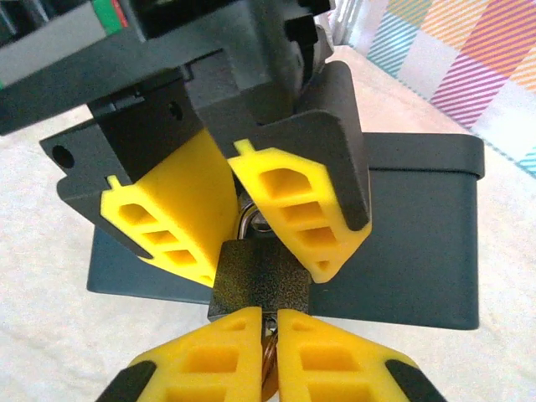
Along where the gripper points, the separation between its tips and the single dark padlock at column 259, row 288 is 9 millimeters.
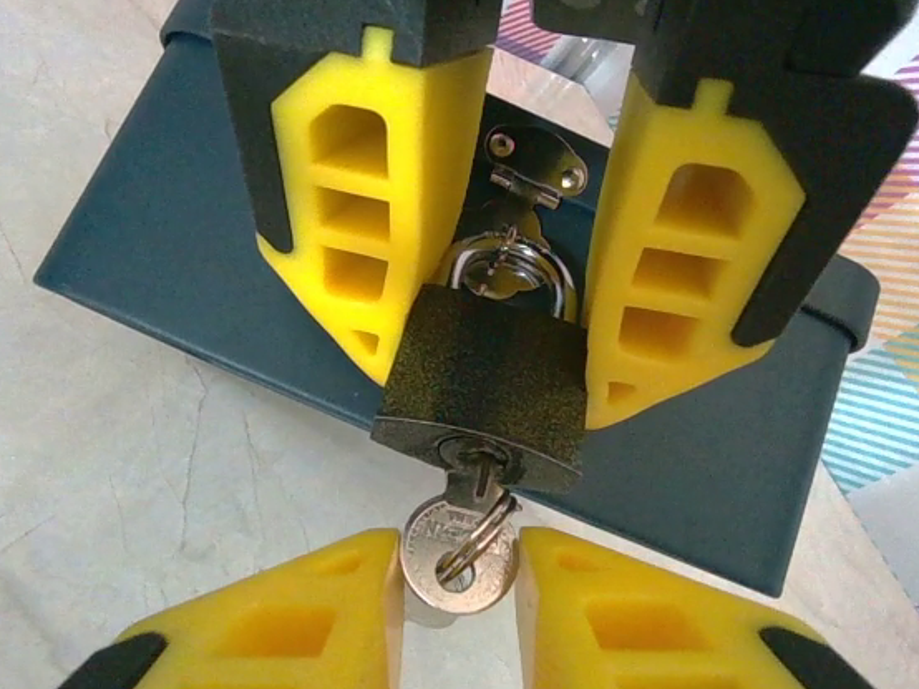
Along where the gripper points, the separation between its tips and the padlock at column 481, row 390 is 14 millimeters.
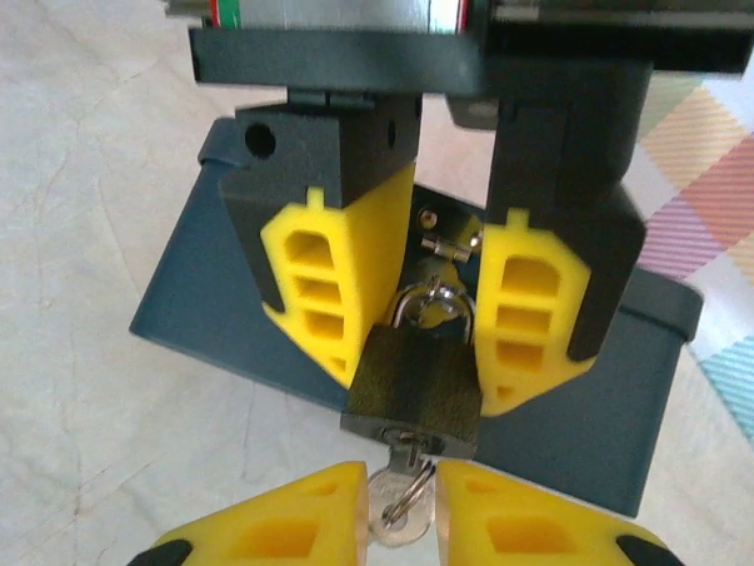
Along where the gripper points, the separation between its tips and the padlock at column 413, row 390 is 25 millimeters.
